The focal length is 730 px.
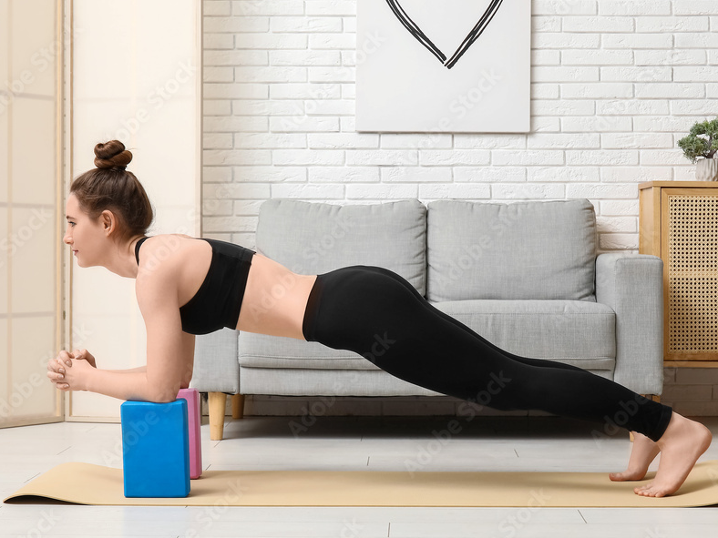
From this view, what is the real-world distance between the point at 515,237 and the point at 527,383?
4.49 ft

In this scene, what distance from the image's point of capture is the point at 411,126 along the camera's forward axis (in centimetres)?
328

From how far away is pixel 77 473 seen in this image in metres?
2.10

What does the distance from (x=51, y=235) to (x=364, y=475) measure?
1.73m

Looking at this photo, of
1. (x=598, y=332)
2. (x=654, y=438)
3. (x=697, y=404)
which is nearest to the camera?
(x=654, y=438)

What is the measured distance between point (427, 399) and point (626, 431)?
2.82 ft

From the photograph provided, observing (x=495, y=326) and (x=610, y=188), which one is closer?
(x=495, y=326)

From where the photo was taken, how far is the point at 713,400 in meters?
3.19

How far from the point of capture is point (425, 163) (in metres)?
3.30

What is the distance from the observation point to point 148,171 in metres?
3.05

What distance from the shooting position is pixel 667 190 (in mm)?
2901

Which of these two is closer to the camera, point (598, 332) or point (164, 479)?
point (164, 479)

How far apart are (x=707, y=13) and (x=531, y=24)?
0.79 m

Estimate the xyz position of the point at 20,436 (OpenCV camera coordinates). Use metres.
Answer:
(-1.26, 0.62, 2.79)

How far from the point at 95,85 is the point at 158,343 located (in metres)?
1.75

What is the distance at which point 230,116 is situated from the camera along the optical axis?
3.32 metres

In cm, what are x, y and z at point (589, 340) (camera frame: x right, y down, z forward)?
(81, 25, 257)

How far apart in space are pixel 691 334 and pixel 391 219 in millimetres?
1275

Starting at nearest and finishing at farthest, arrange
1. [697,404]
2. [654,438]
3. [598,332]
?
1. [654,438]
2. [598,332]
3. [697,404]

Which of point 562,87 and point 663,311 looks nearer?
point 663,311

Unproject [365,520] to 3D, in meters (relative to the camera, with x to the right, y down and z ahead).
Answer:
(0.02, 0.60, 1.74)

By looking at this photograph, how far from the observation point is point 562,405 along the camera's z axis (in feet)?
5.60

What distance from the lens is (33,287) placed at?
9.90 ft
